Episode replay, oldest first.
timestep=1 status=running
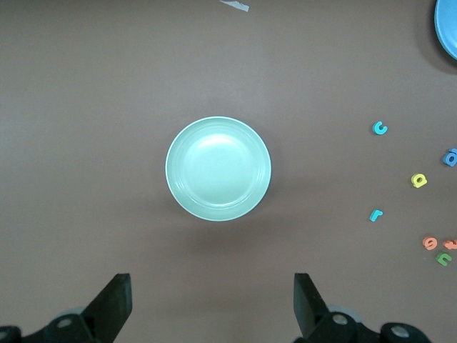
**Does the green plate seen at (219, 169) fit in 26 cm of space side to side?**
yep

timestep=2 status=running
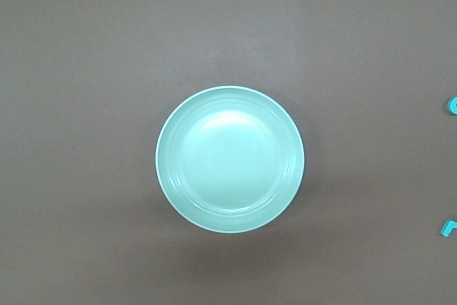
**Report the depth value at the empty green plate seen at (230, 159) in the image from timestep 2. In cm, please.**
about 53.2 cm

